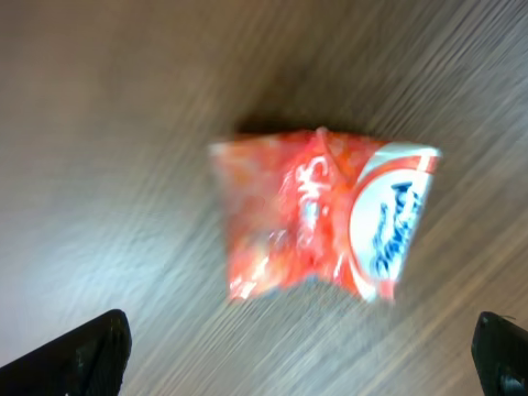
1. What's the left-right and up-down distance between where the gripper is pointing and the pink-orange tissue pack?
Translate 0.8 centimetres right and 2.6 centimetres up.
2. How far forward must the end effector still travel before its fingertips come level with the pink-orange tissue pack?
About 3.5 centimetres, forward only.
